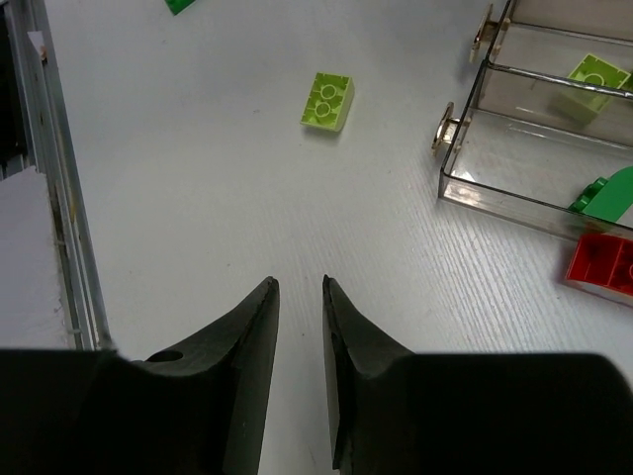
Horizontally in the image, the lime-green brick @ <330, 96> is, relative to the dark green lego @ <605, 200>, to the left.
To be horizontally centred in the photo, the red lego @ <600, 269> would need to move left.
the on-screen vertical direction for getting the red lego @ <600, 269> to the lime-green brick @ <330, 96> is up
